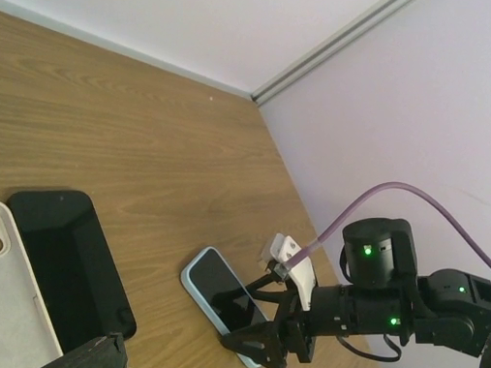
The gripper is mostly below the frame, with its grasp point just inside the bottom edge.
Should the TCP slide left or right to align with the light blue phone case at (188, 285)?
left
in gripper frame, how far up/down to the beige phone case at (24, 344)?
down 12.5 centimetres
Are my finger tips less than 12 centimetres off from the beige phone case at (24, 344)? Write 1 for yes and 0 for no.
0
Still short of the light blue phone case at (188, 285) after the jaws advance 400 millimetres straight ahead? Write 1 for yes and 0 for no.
0
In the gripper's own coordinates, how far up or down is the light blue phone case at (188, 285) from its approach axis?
down 17.5 centimetres
